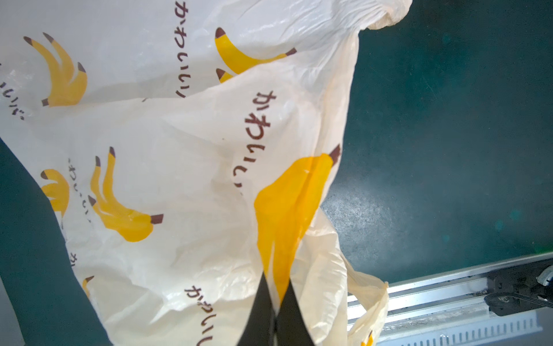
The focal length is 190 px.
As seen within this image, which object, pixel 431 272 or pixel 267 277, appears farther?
pixel 431 272

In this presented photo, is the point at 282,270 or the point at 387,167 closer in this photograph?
the point at 282,270

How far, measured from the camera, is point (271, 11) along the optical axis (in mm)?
194

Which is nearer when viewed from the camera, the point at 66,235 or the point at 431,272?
the point at 66,235

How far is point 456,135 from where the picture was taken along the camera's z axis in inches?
11.53

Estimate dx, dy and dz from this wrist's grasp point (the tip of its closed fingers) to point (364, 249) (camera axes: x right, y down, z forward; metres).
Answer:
(0.145, 0.070, 0.217)

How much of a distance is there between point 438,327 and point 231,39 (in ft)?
1.68

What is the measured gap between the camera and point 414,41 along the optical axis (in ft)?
0.91

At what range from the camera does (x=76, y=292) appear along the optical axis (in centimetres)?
31.6

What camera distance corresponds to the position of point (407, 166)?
29.7cm

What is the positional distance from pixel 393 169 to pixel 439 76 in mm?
141

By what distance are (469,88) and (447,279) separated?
282mm

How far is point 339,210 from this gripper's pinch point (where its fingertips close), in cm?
23.3

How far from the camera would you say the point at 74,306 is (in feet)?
1.05

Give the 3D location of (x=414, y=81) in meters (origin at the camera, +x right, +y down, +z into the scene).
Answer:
(0.204, -0.120, 0.284)

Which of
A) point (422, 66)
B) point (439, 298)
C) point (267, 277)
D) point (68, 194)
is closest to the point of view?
point (267, 277)

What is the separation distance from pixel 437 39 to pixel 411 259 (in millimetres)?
313

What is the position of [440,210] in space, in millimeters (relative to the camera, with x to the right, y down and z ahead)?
(262, 61, 306)

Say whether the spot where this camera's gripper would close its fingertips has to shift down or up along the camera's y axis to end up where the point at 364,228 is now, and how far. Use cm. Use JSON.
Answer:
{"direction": "down", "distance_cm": 3.7}

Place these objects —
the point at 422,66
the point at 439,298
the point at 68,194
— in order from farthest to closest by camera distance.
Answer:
the point at 439,298
the point at 422,66
the point at 68,194

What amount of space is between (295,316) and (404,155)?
305 mm

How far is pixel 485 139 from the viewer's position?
294 millimetres

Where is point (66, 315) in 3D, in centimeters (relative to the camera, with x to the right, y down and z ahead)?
(-34.6, 22.6, 32.1)

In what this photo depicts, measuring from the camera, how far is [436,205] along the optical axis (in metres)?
0.30

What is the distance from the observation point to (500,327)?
327 mm

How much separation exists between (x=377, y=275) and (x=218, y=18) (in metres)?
0.40

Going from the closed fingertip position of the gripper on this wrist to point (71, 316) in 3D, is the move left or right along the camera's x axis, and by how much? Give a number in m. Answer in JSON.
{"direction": "left", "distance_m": 0.337}
